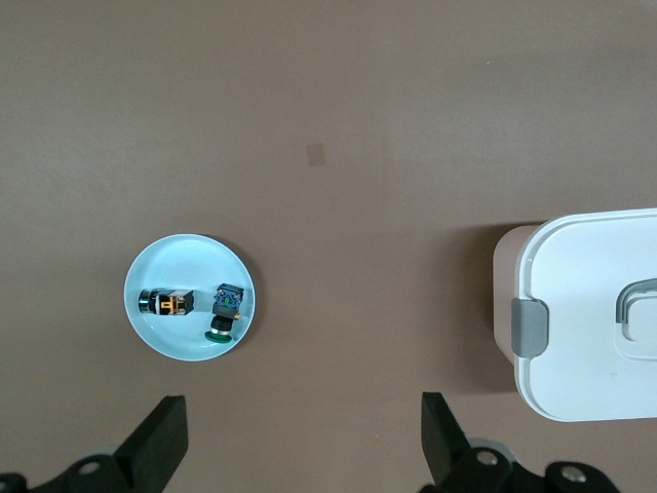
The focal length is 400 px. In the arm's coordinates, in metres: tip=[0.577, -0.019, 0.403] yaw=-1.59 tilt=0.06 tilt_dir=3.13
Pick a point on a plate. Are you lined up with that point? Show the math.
Plate: pixel (195, 262)
Spot straight below the gripper: (324, 250)
Error right in the picture: about -0.186 m
Error up in the picture: about -0.013 m
Picture right, in the arm's axes = (cos(yaw), sin(yaw)) = (cos(-1.59), sin(-1.59)) = (-0.019, -1.000)
Picture up, in the arm's axes = (-sin(yaw), cos(yaw)) = (1.000, -0.019)
Move = error right * picture right + error up * picture up = -0.186 * (-0.019, -1.000) + (-0.013) * (1.000, -0.019) = (-0.009, 0.186) m
Target = tip + move = (0.577, -0.019) + (-0.009, 0.186) = (0.568, 0.167) m
Length of the move = sqrt((-0.009)^2 + 0.186^2) = 0.186 m
Lined up (within 0.02 m)? 0.186 >= 0.02, so no
